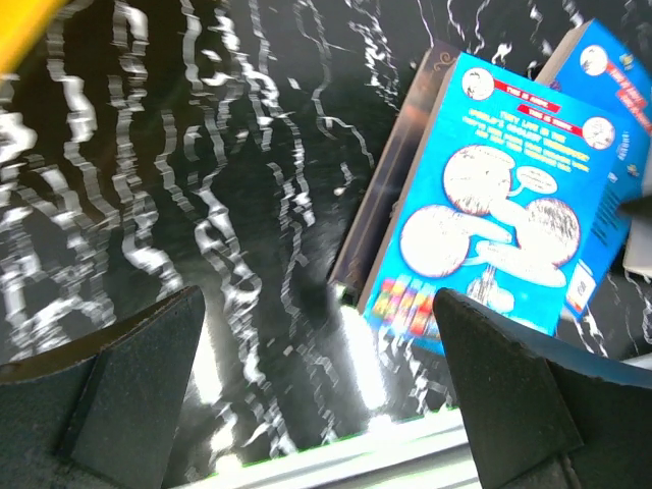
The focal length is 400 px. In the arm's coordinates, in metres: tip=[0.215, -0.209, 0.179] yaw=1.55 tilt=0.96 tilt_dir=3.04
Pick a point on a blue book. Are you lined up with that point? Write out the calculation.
Blue book: at (492, 221)
Where the gripper would land, going straight down: (300, 290)
Error right in the image ≈ 0.125 m
Error up in the image ≈ 0.049 m
Image right, in the arm's axes = (cos(yaw), sin(yaw)) = (cos(1.55), sin(1.55)) = (0.021, 1.000)
Image up, in the arm's axes = (-sin(yaw), cos(yaw)) = (-1.000, 0.021)
Move = error right · image right + error up · image up = 0.125 · (0.021, 1.000) + 0.049 · (-1.000, 0.021) = (-0.046, 0.126) m
Goal = tip + move = (0.215, -0.209) + (-0.046, 0.126) = (0.169, -0.083) m
Distance to move = √((-0.046)² + 0.126²) = 0.134 m
Lined up (within 0.02 m)? 0.134 ≥ 0.02, so no
